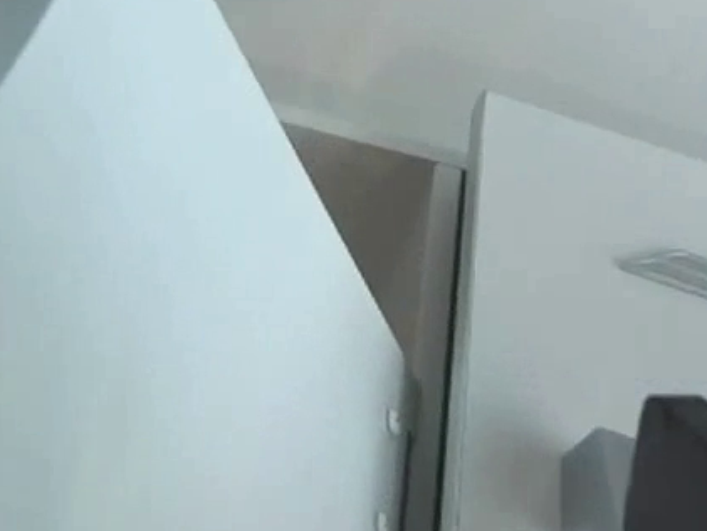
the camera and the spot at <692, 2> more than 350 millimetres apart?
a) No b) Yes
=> b) Yes
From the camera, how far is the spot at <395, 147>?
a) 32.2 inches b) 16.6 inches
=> b) 16.6 inches
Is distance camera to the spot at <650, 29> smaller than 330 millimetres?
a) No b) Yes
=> a) No
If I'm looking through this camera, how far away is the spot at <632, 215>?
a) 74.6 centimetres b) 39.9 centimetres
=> b) 39.9 centimetres
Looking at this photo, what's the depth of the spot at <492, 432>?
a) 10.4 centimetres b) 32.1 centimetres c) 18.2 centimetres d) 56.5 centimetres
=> b) 32.1 centimetres
